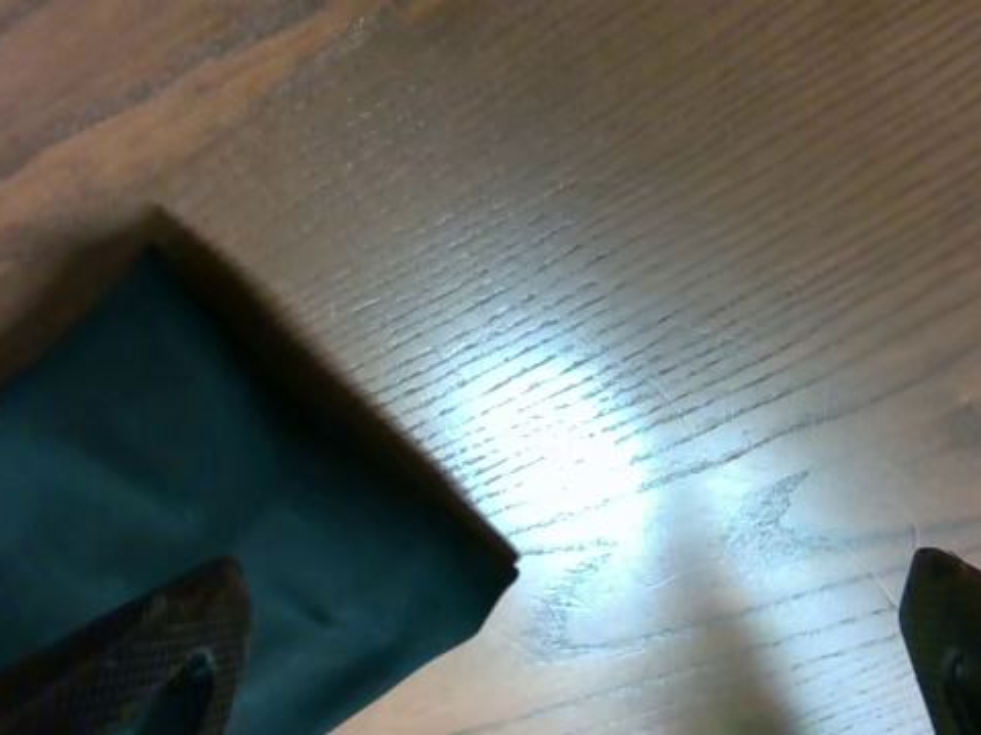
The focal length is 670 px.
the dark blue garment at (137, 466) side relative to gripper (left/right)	left
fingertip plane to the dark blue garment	10.4 cm
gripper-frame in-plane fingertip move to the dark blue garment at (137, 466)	left by 13.8 cm / down by 4.5 cm
